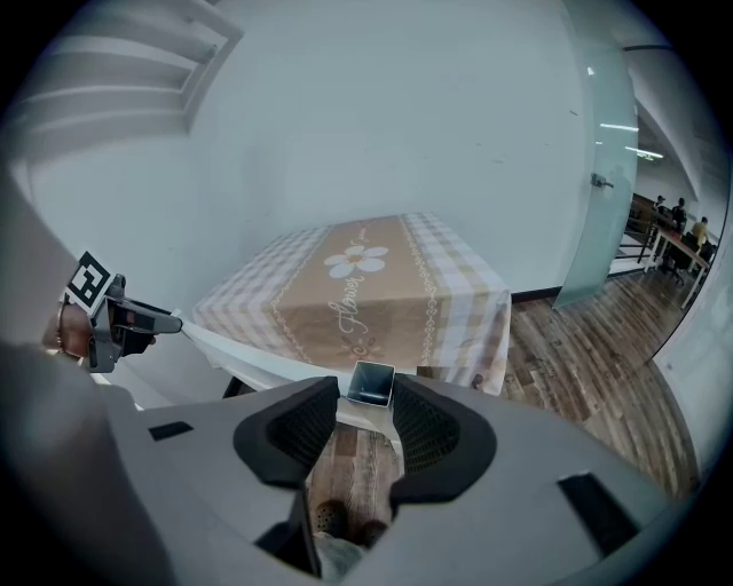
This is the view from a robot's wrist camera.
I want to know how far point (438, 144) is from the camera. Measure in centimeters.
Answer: Approx. 62.0 cm
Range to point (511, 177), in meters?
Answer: Approx. 0.644 m
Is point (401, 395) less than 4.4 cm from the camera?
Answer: No
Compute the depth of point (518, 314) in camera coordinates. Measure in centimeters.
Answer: Approx. 104.4 cm
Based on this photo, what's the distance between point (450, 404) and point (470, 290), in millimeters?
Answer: Approx. 258 mm
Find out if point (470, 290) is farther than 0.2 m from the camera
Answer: Yes
